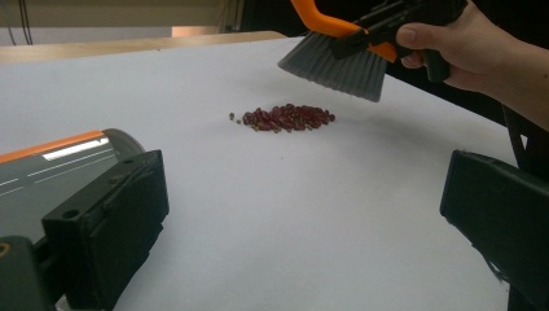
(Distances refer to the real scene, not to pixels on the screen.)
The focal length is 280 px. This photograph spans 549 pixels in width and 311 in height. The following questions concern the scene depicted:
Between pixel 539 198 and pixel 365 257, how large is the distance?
0.16 meters

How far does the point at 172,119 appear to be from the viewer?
296mm

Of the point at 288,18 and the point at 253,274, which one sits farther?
the point at 288,18

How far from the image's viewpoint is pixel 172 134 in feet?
0.91

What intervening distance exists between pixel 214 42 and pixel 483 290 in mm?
563

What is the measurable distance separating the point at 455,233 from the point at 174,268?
0.789 ft

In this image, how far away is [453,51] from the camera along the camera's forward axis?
28.8 cm

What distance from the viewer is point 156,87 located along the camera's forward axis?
343 millimetres

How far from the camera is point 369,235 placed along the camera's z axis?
0.756ft

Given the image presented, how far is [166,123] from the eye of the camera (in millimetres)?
288

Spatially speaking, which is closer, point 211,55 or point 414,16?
point 414,16

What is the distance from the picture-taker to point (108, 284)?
2.42 inches

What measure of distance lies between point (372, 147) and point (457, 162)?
26.9 cm

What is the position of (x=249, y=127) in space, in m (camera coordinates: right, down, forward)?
(-0.029, -0.032, 0.317)

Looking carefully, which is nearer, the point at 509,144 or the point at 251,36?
the point at 509,144

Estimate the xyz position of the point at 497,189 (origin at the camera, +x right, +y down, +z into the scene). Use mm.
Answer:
(58, 9, 72)

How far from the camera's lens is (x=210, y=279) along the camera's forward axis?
0.17 m
